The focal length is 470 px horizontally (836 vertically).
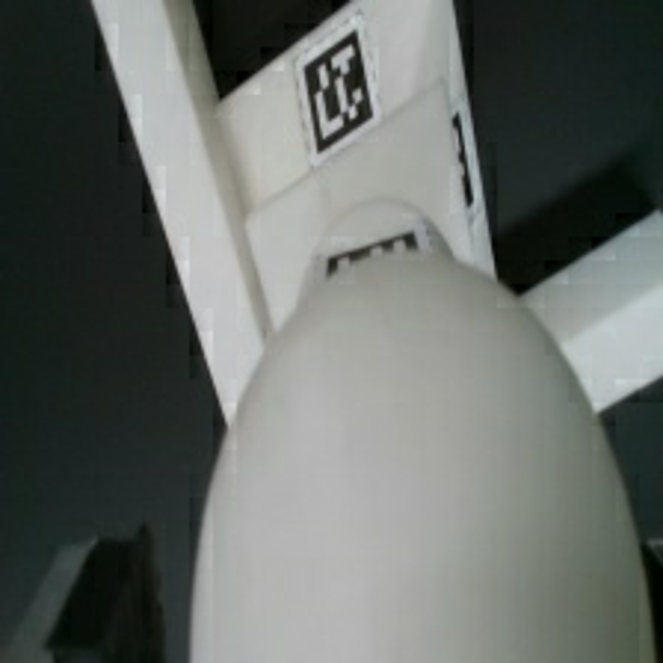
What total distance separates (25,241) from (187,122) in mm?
91

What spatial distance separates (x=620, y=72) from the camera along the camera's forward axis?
0.175 meters

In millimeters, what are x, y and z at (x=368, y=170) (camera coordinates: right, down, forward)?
(8, -22, 119)

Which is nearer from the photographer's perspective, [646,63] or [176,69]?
[176,69]

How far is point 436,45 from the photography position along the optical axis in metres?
0.158

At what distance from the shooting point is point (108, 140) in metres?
0.181

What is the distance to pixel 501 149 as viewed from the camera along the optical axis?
0.181 meters

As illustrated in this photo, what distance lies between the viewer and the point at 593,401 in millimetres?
171

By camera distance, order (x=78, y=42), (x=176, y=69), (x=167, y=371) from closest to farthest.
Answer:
(x=176, y=69), (x=78, y=42), (x=167, y=371)

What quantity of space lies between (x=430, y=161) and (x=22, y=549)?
221 mm

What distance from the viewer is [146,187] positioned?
185 millimetres

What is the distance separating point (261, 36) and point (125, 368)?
0.327ft

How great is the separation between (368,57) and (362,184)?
4.9 centimetres

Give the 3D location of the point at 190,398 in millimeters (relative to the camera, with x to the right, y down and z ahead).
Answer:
(-64, 18, 206)

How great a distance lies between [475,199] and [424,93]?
0.065 metres

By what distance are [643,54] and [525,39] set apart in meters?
0.045

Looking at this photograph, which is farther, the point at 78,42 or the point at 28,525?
the point at 28,525

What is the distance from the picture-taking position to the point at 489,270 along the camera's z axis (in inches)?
7.12

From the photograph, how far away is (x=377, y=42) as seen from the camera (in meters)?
0.158

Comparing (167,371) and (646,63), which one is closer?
(646,63)

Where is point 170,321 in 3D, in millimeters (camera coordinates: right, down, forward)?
(-70, -1, 198)

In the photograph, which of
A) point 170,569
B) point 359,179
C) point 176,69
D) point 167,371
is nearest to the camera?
point 359,179

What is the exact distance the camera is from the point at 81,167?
18.3cm
